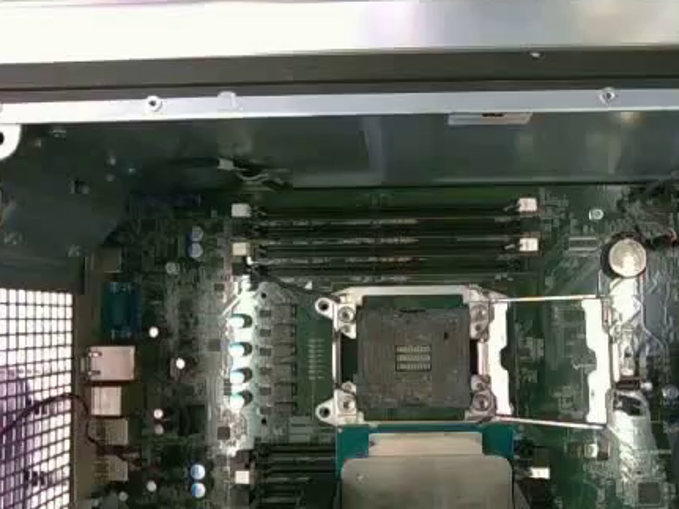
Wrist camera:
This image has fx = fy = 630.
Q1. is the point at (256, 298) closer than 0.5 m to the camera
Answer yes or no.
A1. yes

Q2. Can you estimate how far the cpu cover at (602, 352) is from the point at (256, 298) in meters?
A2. around 0.185 m

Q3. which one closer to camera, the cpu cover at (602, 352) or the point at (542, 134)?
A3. the point at (542, 134)

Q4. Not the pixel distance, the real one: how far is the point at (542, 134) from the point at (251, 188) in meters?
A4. around 0.160 m

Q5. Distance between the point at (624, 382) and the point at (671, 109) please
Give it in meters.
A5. around 0.173 m

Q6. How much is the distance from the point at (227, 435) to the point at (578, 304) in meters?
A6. around 0.197 m

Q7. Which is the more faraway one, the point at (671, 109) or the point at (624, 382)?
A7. the point at (624, 382)

